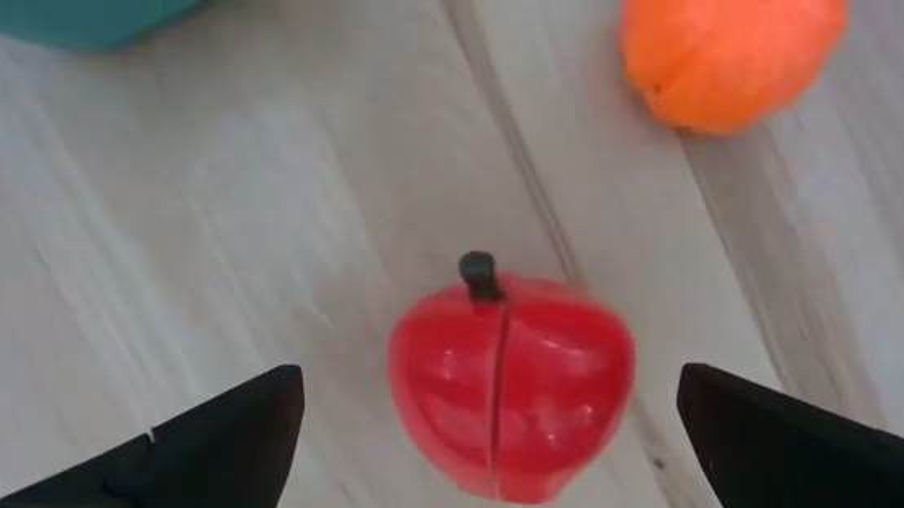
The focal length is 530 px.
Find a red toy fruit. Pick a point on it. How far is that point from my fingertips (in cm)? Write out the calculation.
Where the fingertips would meet: pixel (497, 393), depth ≈ 11.0 cm
Red toy fruit: pixel (511, 353), depth ≈ 11.3 cm
Ahead = object depth - fingertip depth = 11.3 - 11.0 = 0.3 cm
Right of the fingertips ≈ 0.3 cm
Down from the fingertips ≈ -0.8 cm
Straight-line distance = √(ahead² + right² + down²) = √(0.3² + 0.3² + (-0.8)²) = 0.9 cm
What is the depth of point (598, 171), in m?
0.156
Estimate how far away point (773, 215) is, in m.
0.157
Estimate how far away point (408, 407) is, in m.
0.125
